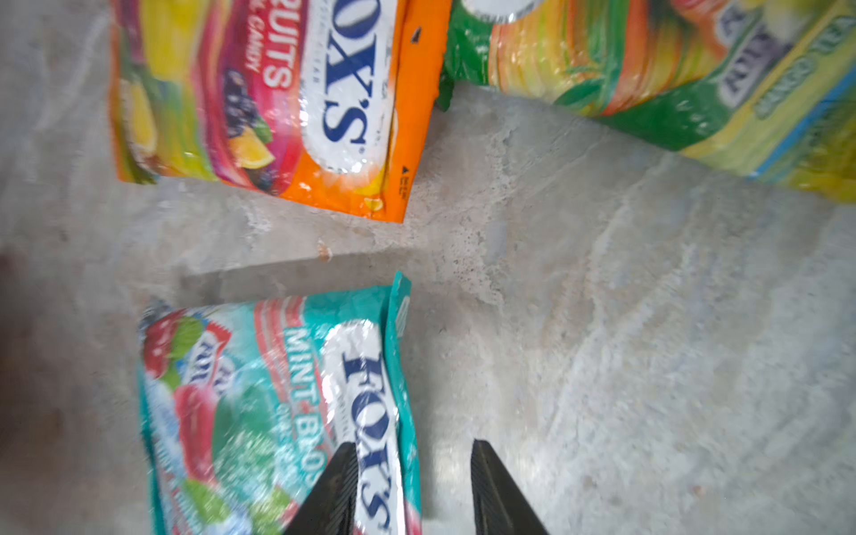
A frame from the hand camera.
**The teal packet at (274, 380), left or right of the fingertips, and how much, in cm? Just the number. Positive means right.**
-5.9

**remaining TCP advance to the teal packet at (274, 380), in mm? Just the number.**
40

